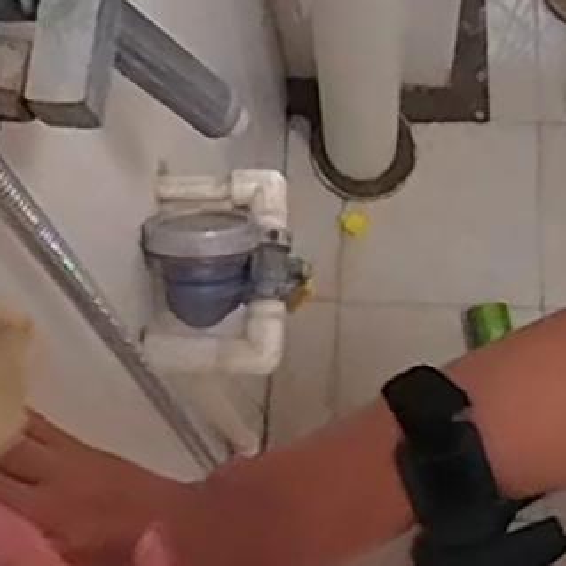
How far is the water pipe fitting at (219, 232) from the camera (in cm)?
71.5
